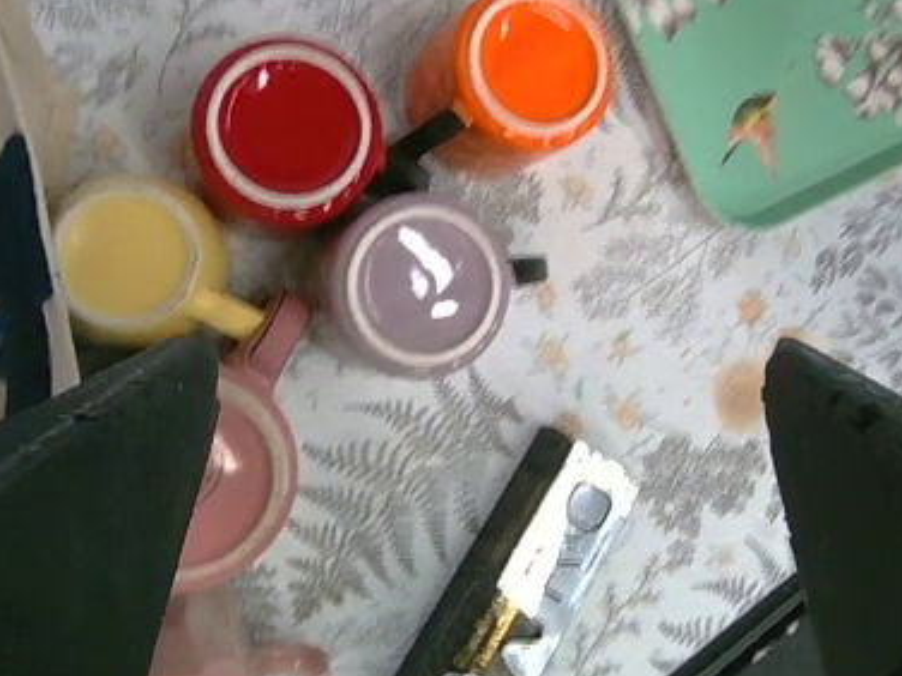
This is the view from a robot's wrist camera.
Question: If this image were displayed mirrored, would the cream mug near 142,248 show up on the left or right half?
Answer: right

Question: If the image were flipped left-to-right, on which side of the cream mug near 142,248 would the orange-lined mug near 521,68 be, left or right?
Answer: left

